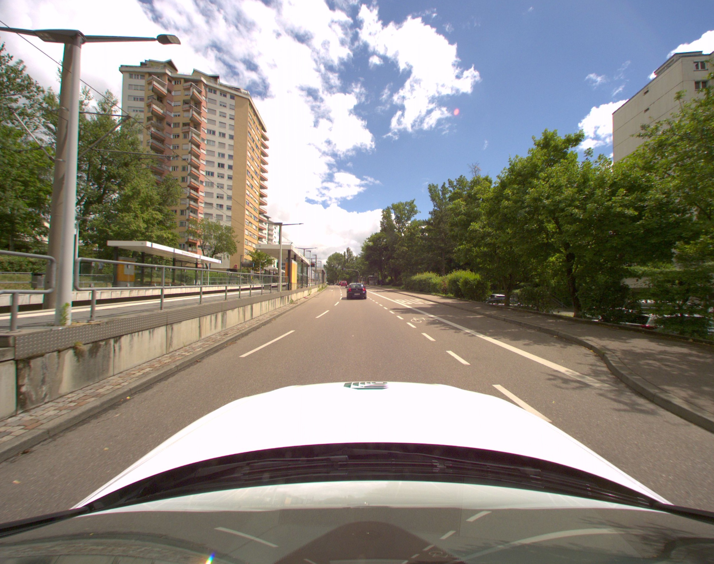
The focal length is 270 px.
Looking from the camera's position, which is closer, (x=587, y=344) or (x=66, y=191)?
(x=66, y=191)

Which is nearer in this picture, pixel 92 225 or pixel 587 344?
pixel 587 344

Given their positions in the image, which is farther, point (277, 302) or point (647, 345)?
point (277, 302)

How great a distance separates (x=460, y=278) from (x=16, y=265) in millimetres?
36798

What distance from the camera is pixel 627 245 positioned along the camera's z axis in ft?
25.0

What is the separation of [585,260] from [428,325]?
5627 mm

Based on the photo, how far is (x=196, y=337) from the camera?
6422 millimetres

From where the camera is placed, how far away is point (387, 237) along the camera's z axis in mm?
59163

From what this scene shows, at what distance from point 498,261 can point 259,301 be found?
1264cm

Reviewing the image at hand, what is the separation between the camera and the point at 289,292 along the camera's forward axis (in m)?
17.1

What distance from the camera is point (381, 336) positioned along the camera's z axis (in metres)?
7.38

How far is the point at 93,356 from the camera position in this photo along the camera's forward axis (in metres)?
3.79

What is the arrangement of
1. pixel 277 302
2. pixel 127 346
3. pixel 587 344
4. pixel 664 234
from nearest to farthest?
pixel 127 346 < pixel 587 344 < pixel 664 234 < pixel 277 302

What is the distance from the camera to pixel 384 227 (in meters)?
58.6

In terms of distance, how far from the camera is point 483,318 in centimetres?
1071

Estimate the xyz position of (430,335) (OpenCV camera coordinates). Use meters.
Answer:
(1.95, 1.54, 7.58)

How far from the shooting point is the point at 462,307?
560 inches

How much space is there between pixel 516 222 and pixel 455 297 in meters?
11.3

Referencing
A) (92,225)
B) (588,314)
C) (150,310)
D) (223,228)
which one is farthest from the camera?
(223,228)

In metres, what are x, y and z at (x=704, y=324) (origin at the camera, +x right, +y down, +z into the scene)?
(8.18, 1.04, 6.38)

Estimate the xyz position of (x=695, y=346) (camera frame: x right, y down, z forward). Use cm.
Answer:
(676, 133, 542)

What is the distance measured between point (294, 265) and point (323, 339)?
1257 cm

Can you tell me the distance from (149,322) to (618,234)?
11.7m
